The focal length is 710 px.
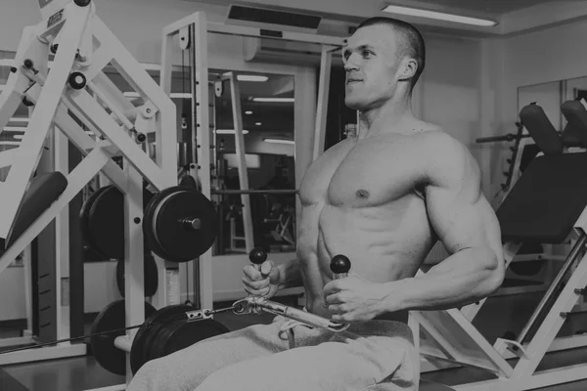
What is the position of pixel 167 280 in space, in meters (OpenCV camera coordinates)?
(-0.54, 0.36, 3.05)

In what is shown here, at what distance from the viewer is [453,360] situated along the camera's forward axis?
132 inches

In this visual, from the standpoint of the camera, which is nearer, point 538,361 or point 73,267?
point 538,361

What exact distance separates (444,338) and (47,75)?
2090 millimetres

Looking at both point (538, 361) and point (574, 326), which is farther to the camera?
point (574, 326)

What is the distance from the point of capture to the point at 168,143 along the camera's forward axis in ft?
9.91

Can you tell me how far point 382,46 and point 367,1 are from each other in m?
4.86

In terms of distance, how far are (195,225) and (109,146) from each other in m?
0.55

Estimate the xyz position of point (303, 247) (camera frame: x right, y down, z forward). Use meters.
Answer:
(0.02, 0.12, 1.57)

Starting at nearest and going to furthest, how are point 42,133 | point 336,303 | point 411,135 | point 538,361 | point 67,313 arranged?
point 336,303 < point 411,135 < point 42,133 < point 538,361 < point 67,313

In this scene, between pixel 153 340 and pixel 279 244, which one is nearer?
pixel 153 340

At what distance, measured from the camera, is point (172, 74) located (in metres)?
5.48

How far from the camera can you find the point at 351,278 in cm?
122

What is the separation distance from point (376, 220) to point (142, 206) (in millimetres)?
1833

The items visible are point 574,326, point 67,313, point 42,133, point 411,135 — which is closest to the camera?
point 411,135

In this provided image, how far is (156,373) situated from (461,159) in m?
0.73

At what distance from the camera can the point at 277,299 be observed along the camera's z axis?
5.98 meters

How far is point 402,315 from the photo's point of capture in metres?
1.45

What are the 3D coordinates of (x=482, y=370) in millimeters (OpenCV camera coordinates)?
(956, 887, 3584)

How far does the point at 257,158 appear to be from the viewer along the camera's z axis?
5961mm

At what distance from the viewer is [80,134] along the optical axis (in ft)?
10.5

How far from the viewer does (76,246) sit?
4180 mm

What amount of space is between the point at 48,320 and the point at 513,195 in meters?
2.79
